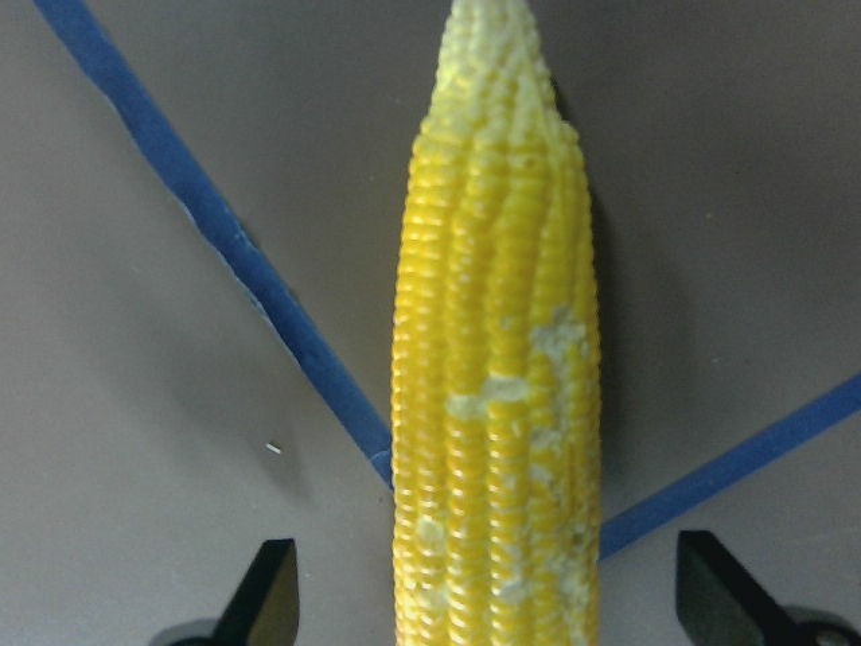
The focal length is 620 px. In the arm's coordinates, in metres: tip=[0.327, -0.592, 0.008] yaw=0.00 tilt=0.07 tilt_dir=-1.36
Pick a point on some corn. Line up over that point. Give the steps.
Corn: at (498, 464)
Spot straight below the gripper: (482, 549)
Error right in the picture ≈ 0.002 m
Error up in the picture ≈ 0.033 m
Picture right, in the arm's axes = (cos(yaw), sin(yaw)) = (cos(0.00), sin(0.00)) = (1.000, 0.000)
Picture up, in the arm's axes = (-sin(yaw), cos(yaw)) = (0.000, 1.000)
Move = error right × picture right + error up × picture up = 0.002 × (1.000, 0.000) + 0.033 × (0.000, 1.000) = (0.002, 0.033) m
Target = tip + move = (0.327, -0.592) + (0.002, 0.033) = (0.329, -0.559) m
Length of the move = √(0.002² + 0.033²) = 0.033 m
Lined up already (within 0.02 m)? 0.033 ≥ 0.02, so no
